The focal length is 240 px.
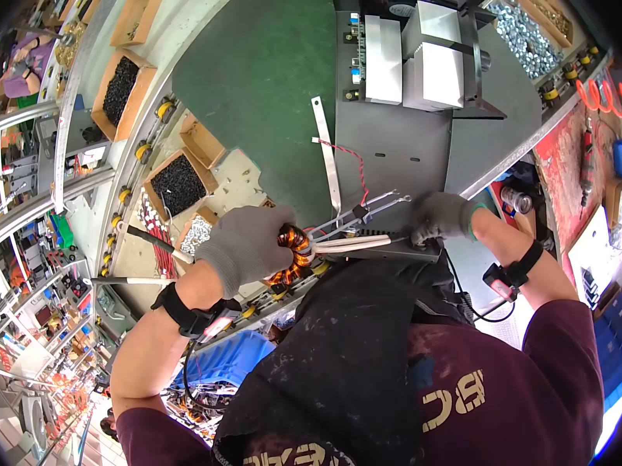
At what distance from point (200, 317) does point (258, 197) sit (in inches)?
15.54

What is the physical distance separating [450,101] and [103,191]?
0.956m

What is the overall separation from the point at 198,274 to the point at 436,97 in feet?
1.016

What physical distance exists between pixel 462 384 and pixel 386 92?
33.0 centimetres

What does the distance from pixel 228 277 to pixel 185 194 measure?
0.492 m

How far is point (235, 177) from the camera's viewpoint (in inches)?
22.25

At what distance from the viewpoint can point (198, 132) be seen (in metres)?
0.520

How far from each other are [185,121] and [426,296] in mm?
623

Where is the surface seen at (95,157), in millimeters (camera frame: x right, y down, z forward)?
(-649, -238, 476)

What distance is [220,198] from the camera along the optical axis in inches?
23.32

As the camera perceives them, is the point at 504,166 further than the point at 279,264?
Yes

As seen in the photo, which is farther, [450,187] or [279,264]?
[450,187]

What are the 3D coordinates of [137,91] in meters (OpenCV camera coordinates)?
(-0.408, -0.343, 0.379)

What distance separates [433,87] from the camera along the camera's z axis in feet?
0.652

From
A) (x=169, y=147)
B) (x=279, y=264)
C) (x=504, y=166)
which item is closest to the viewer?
(x=279, y=264)

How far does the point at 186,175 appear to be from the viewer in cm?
57.0

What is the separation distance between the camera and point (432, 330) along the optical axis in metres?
0.184

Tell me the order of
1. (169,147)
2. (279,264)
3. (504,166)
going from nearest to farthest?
(279,264)
(504,166)
(169,147)

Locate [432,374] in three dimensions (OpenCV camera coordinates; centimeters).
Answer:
(9.2, 10.4, 13.7)

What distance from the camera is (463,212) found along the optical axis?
29.2 centimetres

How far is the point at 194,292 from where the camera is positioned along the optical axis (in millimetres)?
207

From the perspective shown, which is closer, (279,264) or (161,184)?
(279,264)

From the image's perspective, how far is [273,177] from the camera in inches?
17.72
